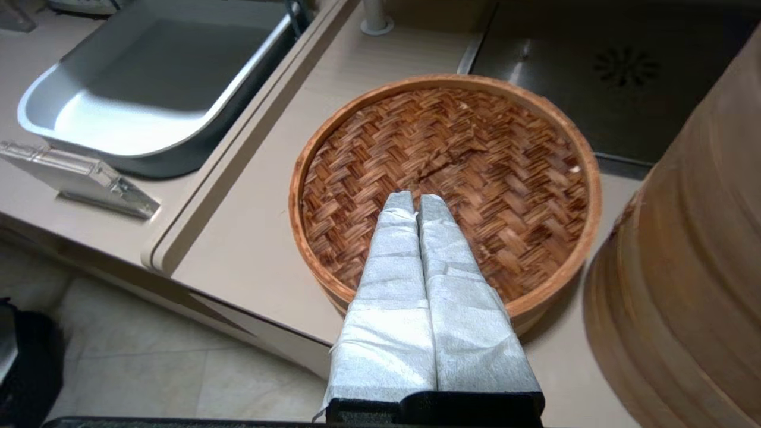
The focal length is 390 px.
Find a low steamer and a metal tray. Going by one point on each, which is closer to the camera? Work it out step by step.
Low steamer: pixel (505, 154), depth ≈ 35.0 cm
Metal tray: pixel (148, 89), depth ≈ 65.5 cm
Depths: 35.0 < 65.5
Closer: low steamer
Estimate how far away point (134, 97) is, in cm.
65.0
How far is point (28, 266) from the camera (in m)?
1.80
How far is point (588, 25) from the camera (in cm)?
57.0
